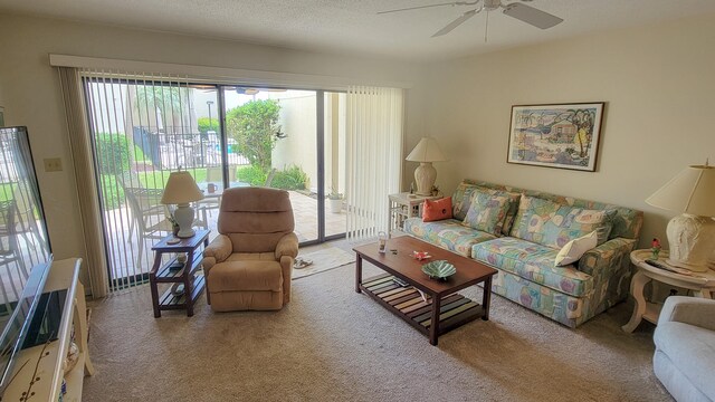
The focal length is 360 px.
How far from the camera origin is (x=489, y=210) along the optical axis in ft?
12.3

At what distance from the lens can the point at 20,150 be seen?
199 centimetres

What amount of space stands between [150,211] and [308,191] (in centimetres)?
225

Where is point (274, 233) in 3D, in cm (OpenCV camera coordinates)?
(-78, 31, 337)

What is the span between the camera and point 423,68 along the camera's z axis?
4891mm

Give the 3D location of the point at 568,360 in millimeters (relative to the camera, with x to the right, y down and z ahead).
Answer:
(1414, 1069, 2400)

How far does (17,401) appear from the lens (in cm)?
126

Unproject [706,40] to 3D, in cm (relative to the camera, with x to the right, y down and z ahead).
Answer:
(259, -119, 265)

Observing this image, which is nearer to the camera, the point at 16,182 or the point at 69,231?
the point at 16,182

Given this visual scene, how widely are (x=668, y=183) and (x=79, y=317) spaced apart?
13.0 ft

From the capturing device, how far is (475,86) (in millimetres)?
4297

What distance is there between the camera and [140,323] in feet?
9.12

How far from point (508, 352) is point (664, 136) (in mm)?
2193

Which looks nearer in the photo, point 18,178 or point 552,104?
point 18,178

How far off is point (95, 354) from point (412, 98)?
4.31m

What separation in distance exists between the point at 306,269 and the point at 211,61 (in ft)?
7.40

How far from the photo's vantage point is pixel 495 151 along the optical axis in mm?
4184

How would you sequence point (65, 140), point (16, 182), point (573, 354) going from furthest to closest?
1. point (65, 140)
2. point (573, 354)
3. point (16, 182)

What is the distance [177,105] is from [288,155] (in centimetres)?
175

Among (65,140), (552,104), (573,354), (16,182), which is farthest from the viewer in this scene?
(552,104)

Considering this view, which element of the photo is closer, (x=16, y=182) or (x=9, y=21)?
(x=16, y=182)

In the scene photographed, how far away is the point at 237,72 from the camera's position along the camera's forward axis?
138 inches

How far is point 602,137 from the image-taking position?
129 inches
